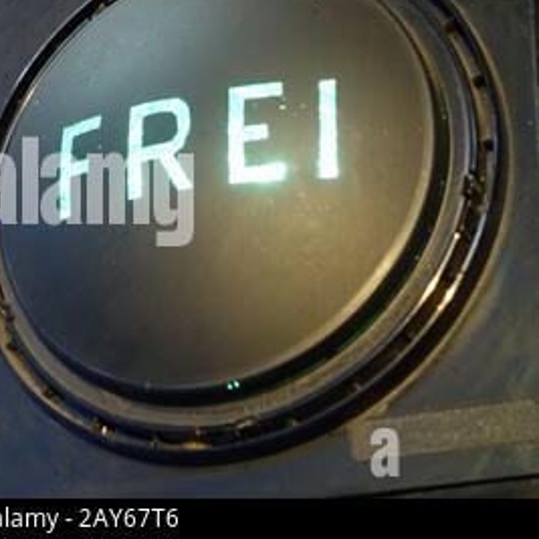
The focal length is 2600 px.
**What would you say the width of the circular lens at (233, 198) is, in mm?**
205 millimetres

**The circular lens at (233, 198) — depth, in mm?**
951 millimetres

